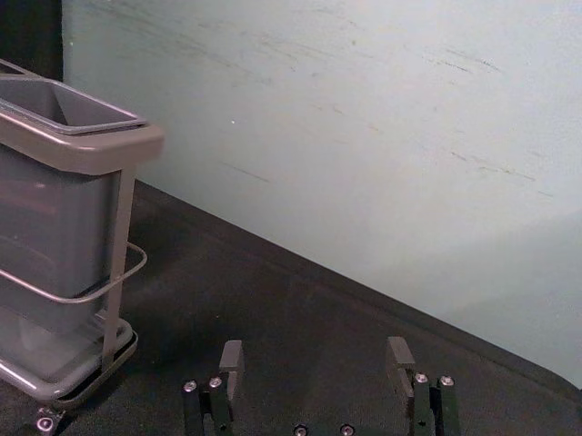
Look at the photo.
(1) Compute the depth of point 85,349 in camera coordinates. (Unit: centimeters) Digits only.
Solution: 22.0
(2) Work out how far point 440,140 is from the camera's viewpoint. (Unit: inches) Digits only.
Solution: 24.4
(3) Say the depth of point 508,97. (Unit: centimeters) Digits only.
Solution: 56.6
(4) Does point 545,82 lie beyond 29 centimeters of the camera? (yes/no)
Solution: yes
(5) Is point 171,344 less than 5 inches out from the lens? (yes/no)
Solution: no
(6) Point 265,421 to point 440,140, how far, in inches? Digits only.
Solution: 21.4
